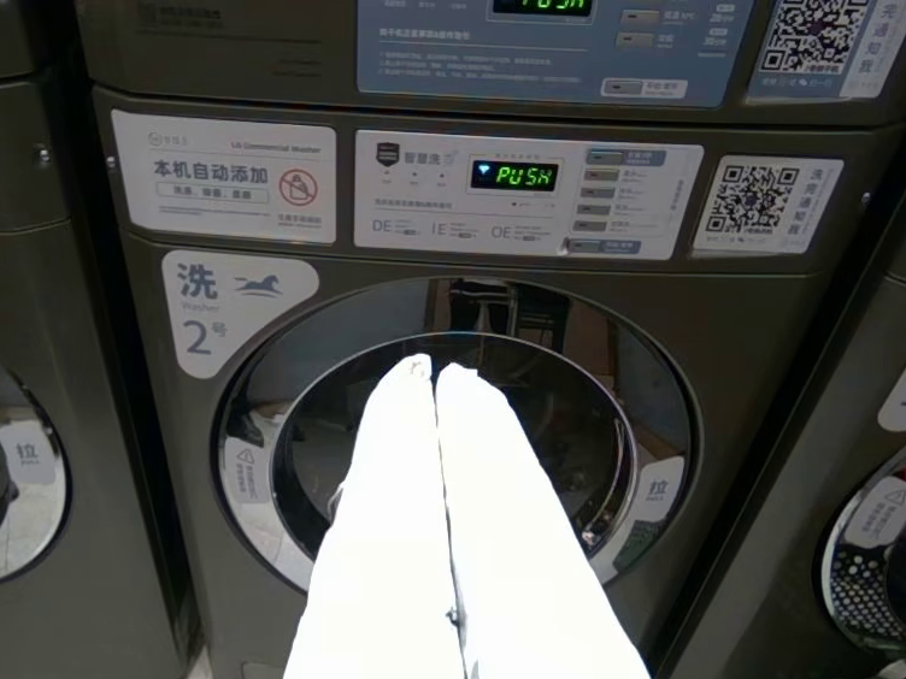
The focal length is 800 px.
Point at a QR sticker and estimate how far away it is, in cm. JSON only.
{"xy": [812, 40], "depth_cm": 57.6}
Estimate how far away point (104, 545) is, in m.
1.062
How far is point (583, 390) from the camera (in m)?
0.821
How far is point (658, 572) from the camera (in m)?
1.016
